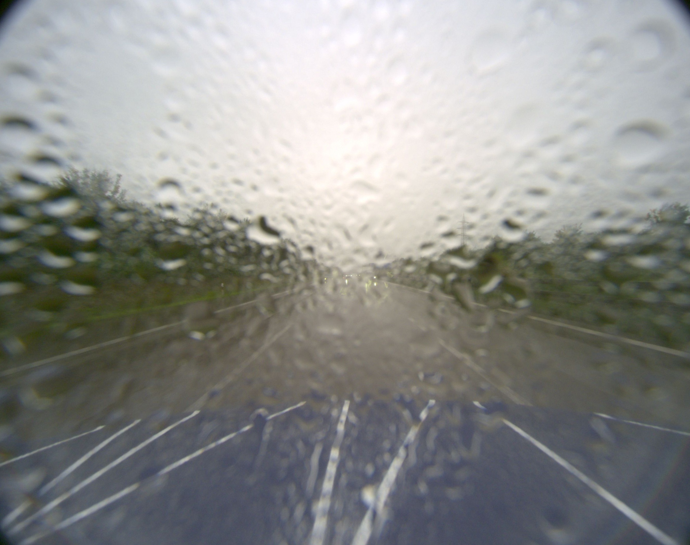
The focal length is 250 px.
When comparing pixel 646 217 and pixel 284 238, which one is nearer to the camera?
pixel 646 217

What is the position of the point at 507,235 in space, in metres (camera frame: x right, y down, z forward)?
(35.00, -7.80, 53.57)

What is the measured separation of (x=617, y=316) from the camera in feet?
20.4

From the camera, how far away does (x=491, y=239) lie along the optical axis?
5851 centimetres

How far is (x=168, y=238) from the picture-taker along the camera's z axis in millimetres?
25847

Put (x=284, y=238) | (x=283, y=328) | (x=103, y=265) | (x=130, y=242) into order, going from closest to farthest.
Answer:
(x=283, y=328) < (x=103, y=265) < (x=130, y=242) < (x=284, y=238)

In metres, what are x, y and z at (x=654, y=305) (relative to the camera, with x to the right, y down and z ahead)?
(7.80, 0.83, 6.23)

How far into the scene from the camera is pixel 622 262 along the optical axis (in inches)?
1184

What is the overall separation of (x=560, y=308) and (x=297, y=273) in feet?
205

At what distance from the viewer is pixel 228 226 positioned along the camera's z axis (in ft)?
119

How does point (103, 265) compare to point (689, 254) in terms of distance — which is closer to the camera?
point (103, 265)

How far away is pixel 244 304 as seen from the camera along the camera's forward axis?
574 inches

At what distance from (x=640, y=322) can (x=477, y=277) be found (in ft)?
25.7

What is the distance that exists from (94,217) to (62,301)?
24.2 ft

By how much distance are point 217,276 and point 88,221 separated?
11417 mm

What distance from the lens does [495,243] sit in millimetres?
57247

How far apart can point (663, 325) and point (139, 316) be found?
16.5 m

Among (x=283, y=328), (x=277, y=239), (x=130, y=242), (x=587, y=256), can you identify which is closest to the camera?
(x=283, y=328)

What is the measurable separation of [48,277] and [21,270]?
0.92 m

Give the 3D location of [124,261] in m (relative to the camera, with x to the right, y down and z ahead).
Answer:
(-14.52, -0.71, 16.72)

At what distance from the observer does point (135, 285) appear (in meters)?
16.3

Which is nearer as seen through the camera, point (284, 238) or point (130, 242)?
point (130, 242)

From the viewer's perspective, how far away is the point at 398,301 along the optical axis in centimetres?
1331
